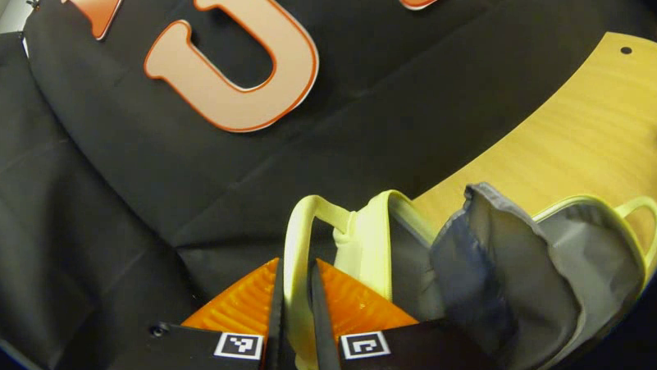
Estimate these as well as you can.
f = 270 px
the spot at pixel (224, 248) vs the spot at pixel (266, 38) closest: the spot at pixel (266, 38)
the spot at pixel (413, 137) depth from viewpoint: 52 centimetres
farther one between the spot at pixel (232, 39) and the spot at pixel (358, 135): the spot at pixel (358, 135)
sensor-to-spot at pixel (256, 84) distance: 45 centimetres
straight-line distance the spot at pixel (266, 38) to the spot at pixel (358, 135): 28 centimetres
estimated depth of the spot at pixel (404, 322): 9 centimetres
